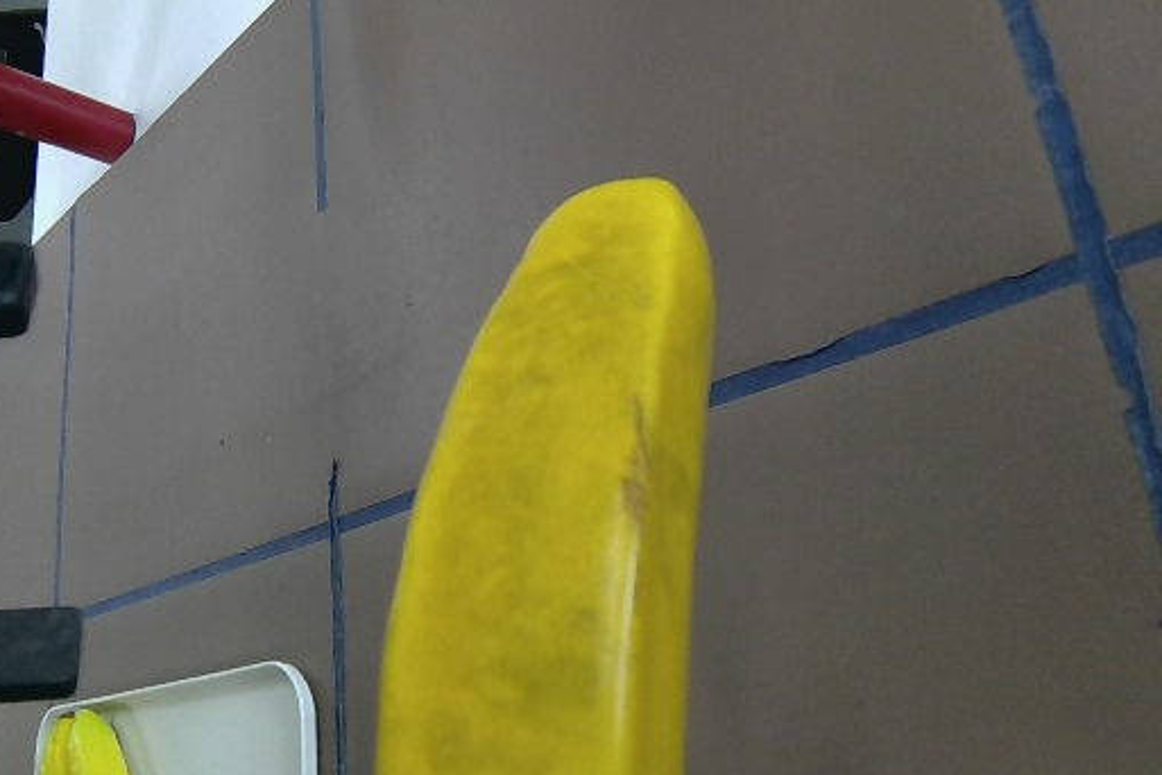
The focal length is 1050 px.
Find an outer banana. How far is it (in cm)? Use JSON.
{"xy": [531, 739], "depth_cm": 11.5}
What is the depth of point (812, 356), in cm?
39.1
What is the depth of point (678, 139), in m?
0.455
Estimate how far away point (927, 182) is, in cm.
36.7
